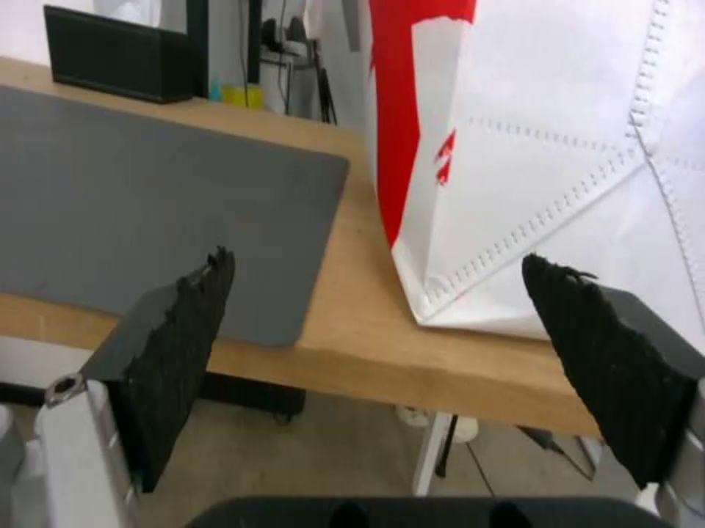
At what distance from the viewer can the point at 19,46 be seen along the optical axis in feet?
2.478

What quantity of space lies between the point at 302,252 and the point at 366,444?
3.319 ft

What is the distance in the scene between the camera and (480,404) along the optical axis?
18.6 cm

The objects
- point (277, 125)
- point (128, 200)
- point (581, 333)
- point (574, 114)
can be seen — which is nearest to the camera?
point (581, 333)

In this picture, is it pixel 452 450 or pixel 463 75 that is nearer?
pixel 463 75

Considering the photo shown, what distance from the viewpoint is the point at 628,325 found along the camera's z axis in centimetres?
8.5

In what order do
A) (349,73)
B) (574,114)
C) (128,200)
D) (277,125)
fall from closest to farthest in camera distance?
1. (574,114)
2. (128,200)
3. (277,125)
4. (349,73)

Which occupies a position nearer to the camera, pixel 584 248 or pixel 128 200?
pixel 584 248

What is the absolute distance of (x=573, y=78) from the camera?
177 millimetres

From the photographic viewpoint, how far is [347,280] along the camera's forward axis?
24.9 cm

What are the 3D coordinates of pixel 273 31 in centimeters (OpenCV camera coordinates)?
(-44.0, -95.2, 194.0)

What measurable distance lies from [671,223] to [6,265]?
0.371m

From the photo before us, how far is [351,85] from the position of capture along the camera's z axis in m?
2.645

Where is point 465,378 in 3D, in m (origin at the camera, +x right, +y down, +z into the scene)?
(0.058, 0.044, 0.184)

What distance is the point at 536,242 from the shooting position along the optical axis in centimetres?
19.5

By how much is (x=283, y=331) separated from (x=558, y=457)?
56.26 inches

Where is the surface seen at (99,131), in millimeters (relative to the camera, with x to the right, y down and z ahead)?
(-312, -122, 433)

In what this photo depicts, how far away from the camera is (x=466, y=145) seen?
0.190 metres

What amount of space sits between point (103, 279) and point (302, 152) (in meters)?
0.347

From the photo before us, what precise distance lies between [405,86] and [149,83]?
591 millimetres

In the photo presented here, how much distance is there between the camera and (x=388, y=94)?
23.2 centimetres

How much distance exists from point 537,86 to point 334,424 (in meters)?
1.139

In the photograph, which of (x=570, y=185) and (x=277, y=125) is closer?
(x=570, y=185)
